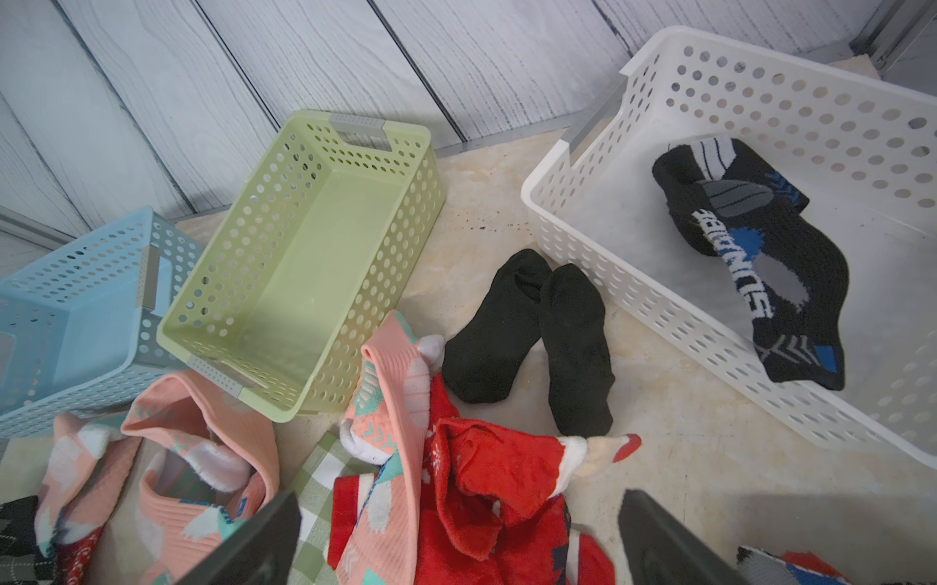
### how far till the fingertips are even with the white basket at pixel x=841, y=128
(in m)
0.229 m.

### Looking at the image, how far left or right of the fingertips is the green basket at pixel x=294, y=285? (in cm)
Left by 21.3 cm.

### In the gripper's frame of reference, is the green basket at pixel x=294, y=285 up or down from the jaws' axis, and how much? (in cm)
Down by 6.9 cm.

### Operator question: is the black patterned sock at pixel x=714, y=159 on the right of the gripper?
Yes.

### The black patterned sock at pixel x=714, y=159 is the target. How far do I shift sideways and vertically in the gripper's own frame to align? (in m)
Right by 0.229 m, then up by 0.069 m.

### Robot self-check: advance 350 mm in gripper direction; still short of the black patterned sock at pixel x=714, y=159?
No.

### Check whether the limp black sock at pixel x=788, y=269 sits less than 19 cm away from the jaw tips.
No.

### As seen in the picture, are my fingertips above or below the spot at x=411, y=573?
Above.

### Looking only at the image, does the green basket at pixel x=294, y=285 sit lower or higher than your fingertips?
Higher.

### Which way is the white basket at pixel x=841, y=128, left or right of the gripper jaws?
Right.

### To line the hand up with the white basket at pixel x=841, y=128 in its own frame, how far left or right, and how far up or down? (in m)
Right by 0.294 m, then up by 0.093 m.

